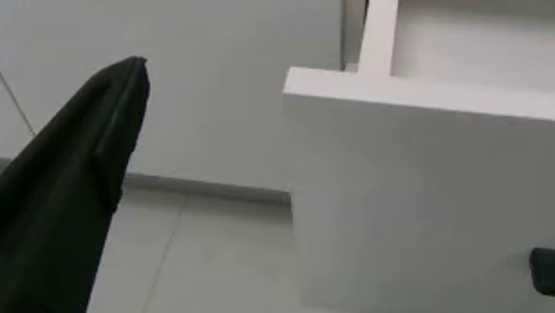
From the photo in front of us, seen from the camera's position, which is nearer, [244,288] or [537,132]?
[537,132]

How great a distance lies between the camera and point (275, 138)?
0.658 metres

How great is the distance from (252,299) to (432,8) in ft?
1.387

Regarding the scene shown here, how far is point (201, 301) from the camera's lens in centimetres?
75.9

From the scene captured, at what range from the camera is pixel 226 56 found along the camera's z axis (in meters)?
0.576

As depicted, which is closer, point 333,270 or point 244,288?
point 333,270

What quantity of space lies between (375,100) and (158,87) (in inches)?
16.68

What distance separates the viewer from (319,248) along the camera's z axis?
13.10 inches

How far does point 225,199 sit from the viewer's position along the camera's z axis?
2.755ft

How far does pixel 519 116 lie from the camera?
0.237 metres

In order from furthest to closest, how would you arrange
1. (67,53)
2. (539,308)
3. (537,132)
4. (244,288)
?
(244,288)
(67,53)
(539,308)
(537,132)

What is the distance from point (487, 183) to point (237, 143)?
427mm

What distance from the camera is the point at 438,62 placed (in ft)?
1.665

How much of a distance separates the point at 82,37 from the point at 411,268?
417mm

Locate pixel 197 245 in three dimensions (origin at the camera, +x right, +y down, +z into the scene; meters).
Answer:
(-0.103, 0.115, 0.803)

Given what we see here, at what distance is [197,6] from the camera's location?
535mm

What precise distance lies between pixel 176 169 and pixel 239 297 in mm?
181

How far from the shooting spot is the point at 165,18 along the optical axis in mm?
554

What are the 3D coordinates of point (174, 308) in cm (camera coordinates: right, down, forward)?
(-12.5, 18.6, 75.7)

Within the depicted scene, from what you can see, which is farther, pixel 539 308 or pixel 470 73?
pixel 470 73

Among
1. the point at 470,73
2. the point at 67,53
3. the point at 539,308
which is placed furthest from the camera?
the point at 67,53

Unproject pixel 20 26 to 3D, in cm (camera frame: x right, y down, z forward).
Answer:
(-25.5, -13.2, 60.1)

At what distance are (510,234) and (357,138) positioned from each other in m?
0.105
